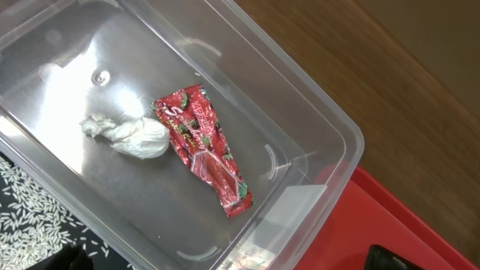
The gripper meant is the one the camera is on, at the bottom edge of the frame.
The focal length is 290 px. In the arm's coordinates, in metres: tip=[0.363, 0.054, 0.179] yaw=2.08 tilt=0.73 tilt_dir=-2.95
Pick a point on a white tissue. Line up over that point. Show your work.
White tissue: pixel (138, 136)
Spot straight below the gripper: (172, 238)
Offset right in the image ≈ -0.037 m
Offset up in the image ≈ 0.085 m
Image right, in the arm's axes = (cos(yaw), sin(yaw)) = (cos(2.08), sin(2.08)) = (-0.487, 0.873)
Image up, in the arm's axes = (-sin(yaw), cos(yaw)) = (-0.873, -0.487)
Move = offset right × image right + offset up × image up = -0.037 × (-0.487, 0.873) + 0.085 × (-0.873, -0.487) = (-0.056, -0.074) m
Target = tip + move = (0.363, 0.054) + (-0.056, -0.074) = (0.307, -0.020) m
Length of the move = √((-0.056)² + (-0.074)²) = 0.093 m
Lined up already (within 0.02 m)? 0.093 ≥ 0.02, so no
